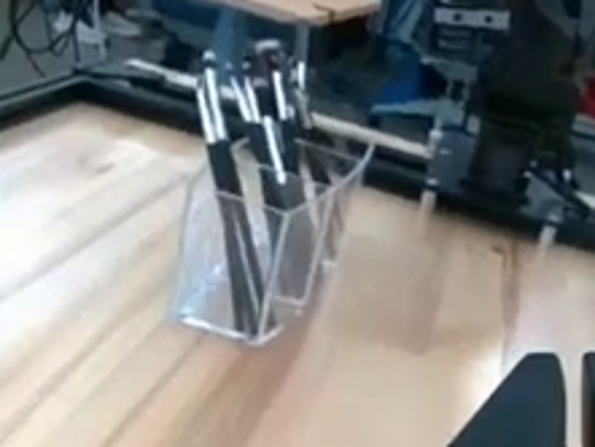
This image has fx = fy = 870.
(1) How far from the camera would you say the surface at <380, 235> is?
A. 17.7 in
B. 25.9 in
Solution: B
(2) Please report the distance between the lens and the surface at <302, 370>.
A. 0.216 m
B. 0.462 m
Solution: B
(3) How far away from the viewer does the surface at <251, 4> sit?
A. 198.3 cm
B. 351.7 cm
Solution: A
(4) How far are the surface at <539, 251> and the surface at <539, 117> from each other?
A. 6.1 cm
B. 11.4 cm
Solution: B
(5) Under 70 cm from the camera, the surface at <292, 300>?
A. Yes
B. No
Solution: A
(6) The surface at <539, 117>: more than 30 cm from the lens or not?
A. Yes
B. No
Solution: A
